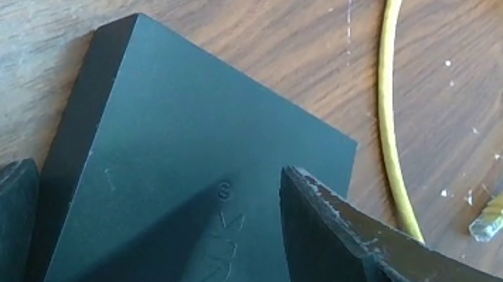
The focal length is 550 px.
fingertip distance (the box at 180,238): 0.02 metres
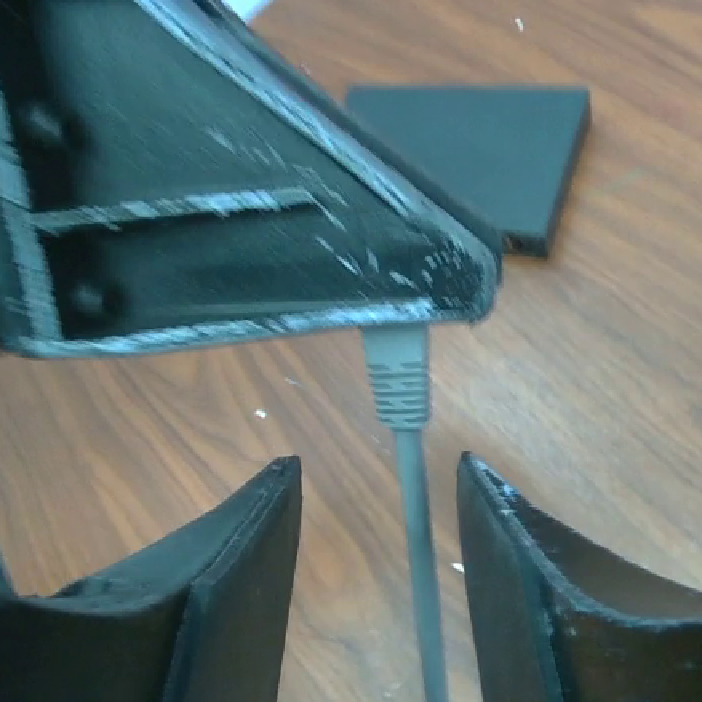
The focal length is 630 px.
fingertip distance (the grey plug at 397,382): 0.03 metres
